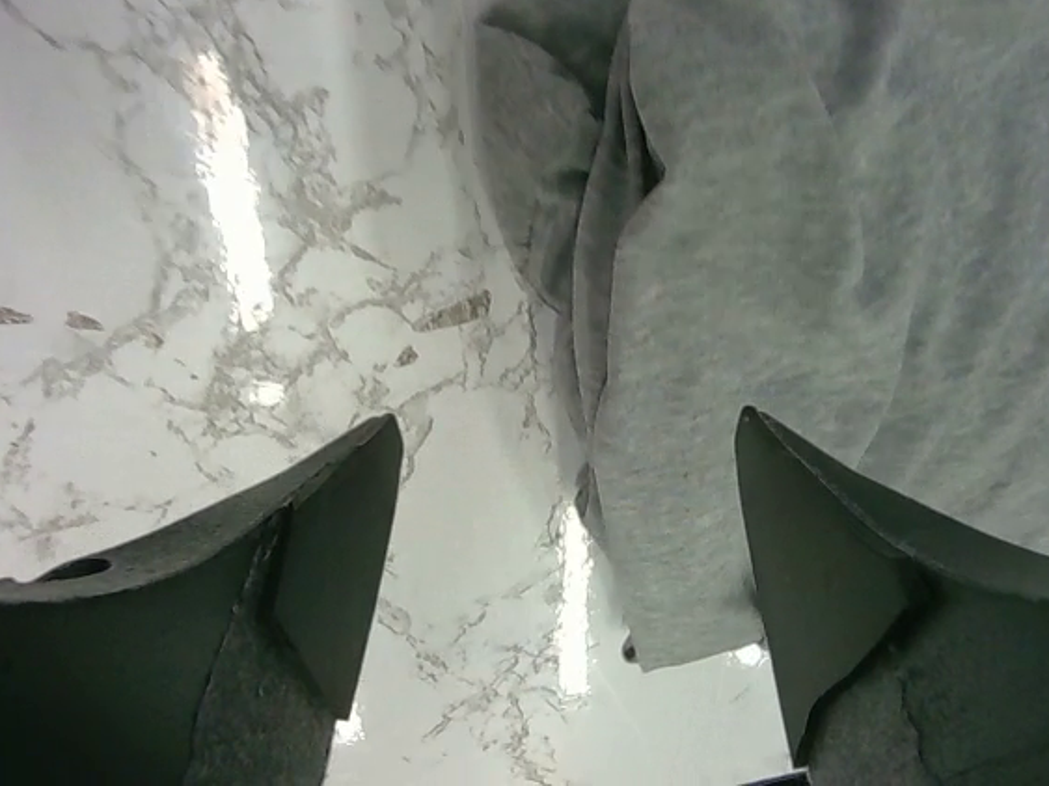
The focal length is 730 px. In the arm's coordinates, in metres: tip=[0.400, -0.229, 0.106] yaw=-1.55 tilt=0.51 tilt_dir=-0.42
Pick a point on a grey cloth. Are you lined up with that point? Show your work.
Grey cloth: at (820, 161)
Going straight down, the gripper lands at: (500, 283)
Offset right in the image ≈ 0.074 m
Offset up in the image ≈ 0.045 m
Image right, in the arm's axes = (cos(yaw), sin(yaw)) = (cos(-1.55), sin(-1.55)) = (0.021, -1.000)
Image up, in the arm's axes = (-sin(yaw), cos(yaw)) = (1.000, 0.021)
Move = offset right × image right + offset up × image up = 0.074 × (0.021, -1.000) + 0.045 × (1.000, 0.021) = (0.047, -0.073) m
Target = tip + move = (0.400, -0.229) + (0.047, -0.073) = (0.447, -0.302) m
Length of the move = √(0.047² + (-0.073)²) = 0.087 m
Lined up (within 0.02 m)? 0.087 ≥ 0.02, so no
